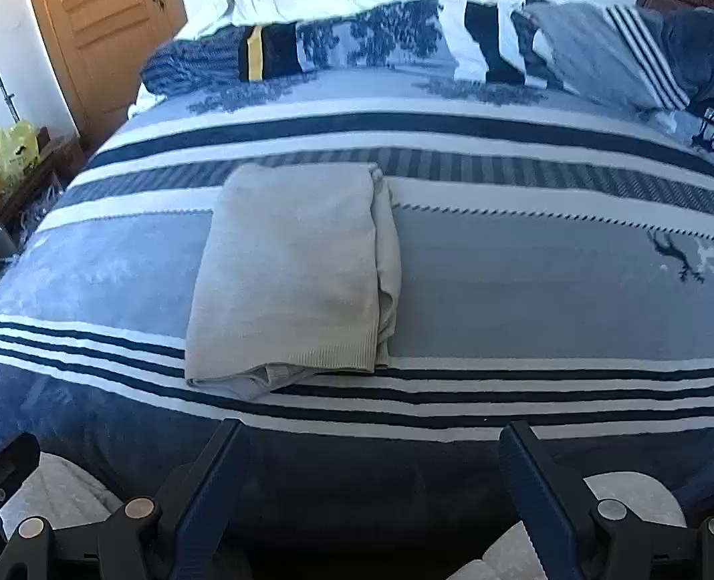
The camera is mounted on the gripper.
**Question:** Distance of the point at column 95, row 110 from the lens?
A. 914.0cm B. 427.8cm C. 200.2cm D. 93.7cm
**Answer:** C.

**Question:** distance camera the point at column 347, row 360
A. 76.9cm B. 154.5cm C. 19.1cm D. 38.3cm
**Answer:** D.

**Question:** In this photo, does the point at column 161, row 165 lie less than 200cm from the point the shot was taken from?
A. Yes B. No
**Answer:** A.

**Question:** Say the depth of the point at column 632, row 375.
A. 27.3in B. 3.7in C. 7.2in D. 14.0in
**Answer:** D.

